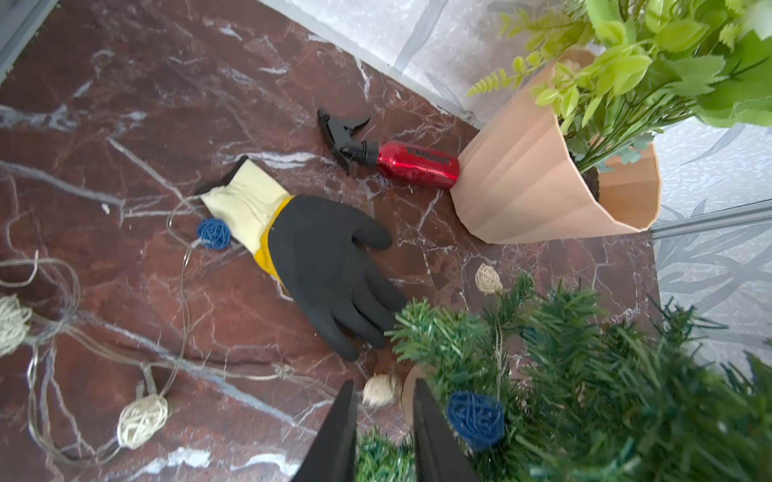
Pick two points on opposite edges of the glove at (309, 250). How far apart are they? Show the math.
True size ≈ 11.0 cm
Opposite edges: (278, 279), (357, 209)
Size in pixels = sqrt((357 - 278)^2 + (279 - 209)^2) = 106 px
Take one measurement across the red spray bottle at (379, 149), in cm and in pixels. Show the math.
True size ≈ 17.9 cm
Opposite edges: (325, 139), (458, 164)
Size in pixels = sqrt((458 - 325)^2 + (164 - 139)^2) = 135 px
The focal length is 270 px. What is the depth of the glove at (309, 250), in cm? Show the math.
Distance = focal length * true size / size in pixels = 270 * 11.0 / 106 = 28.0 cm
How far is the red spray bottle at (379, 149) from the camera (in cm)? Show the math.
Distance = focal length * true size / size in pixels = 270 * 17.9 / 135 = 35.8 cm
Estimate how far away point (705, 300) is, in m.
0.64
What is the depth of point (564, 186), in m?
0.26
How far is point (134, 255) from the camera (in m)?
0.24
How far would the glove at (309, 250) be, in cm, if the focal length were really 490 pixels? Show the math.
Distance = focal length * true size / size in pixels = 490 * 11.0 / 106 = 50.8 cm
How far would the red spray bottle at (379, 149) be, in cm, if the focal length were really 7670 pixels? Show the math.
Distance = focal length * true size / size in pixels = 7670 * 17.9 / 135 = 1017.0 cm
